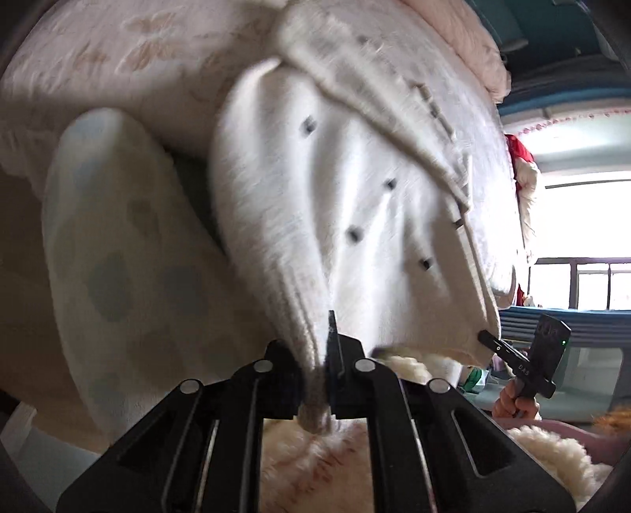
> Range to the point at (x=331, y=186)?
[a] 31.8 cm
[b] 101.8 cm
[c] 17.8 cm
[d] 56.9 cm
c
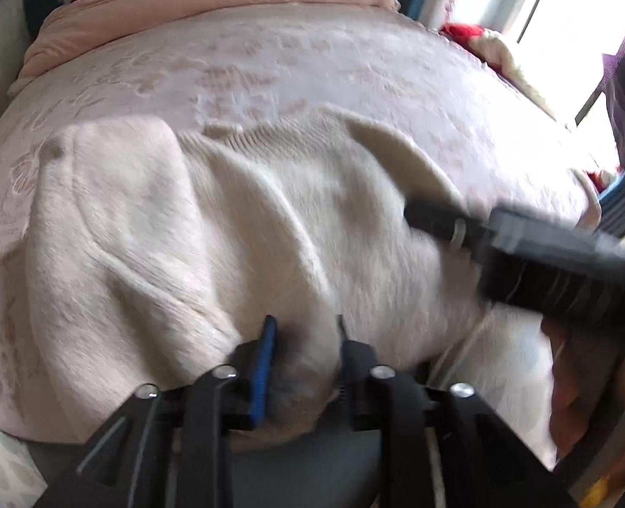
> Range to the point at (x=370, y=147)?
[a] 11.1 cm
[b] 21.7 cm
b
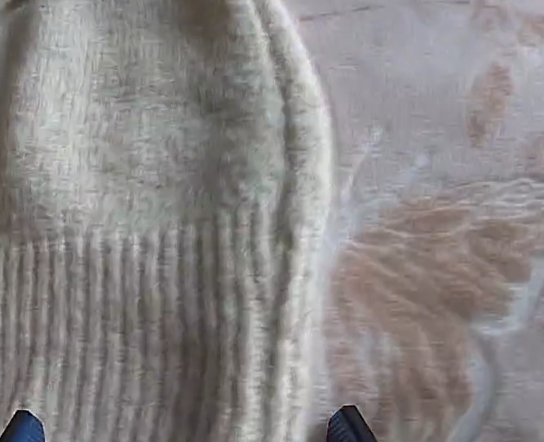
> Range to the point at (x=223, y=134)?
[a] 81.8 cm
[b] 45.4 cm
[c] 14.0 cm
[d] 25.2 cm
c
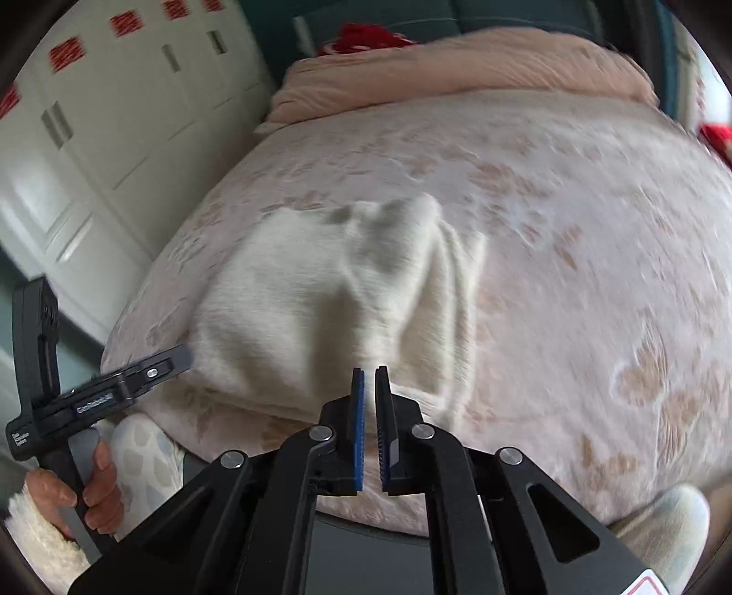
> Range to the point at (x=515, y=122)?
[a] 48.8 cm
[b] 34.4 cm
a
